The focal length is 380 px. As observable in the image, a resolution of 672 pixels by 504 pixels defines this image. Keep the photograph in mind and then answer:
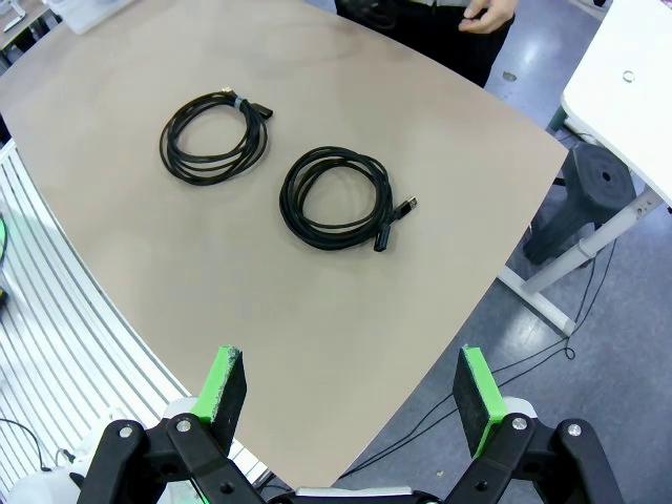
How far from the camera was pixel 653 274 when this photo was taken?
4.385 feet

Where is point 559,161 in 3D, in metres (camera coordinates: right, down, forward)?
(0.331, -0.150, 0.487)

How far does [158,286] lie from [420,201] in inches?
13.42

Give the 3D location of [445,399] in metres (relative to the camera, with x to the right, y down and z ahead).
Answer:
(0.371, 0.478, 1.211)

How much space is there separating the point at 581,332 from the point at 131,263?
1511 millimetres

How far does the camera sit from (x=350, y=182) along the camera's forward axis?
1.539 ft

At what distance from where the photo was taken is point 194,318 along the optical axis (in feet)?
1.347

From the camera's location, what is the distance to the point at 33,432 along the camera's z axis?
1.559 ft

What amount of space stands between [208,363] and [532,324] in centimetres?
126.4

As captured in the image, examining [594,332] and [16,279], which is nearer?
[16,279]

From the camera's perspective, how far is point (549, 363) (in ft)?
4.047

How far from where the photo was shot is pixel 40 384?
1.670ft

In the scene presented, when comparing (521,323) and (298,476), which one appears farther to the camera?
(521,323)

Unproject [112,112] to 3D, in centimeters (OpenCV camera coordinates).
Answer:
(-38.6, -25.3, 53.1)

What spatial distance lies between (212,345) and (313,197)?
21.4 centimetres

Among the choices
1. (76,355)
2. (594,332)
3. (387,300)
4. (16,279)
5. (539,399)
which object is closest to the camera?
(387,300)

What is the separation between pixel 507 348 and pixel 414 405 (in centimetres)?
40.5

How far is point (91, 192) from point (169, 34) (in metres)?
0.372

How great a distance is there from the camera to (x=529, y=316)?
1301 millimetres

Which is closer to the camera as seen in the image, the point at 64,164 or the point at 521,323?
the point at 64,164

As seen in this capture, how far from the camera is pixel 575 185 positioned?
1050 mm

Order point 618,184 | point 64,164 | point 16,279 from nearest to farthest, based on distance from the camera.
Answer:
point 64,164, point 16,279, point 618,184

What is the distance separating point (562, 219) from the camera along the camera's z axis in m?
1.151
